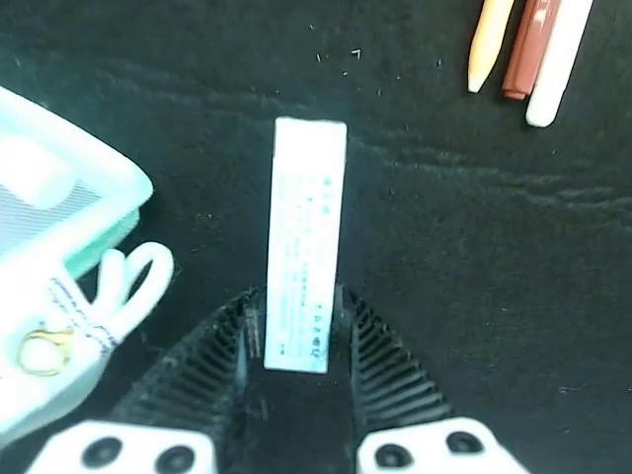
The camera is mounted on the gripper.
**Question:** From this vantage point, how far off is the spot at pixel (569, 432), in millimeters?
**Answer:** Approx. 262 mm

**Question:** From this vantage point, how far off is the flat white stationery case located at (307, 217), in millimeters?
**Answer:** Approx. 130 mm

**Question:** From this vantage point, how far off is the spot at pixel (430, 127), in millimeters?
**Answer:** Approx. 219 mm

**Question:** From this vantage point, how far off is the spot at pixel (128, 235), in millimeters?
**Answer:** Approx. 233 mm

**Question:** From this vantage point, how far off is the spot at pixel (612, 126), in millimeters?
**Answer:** Approx. 216 mm

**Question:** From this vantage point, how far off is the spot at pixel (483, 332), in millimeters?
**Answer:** Approx. 247 mm

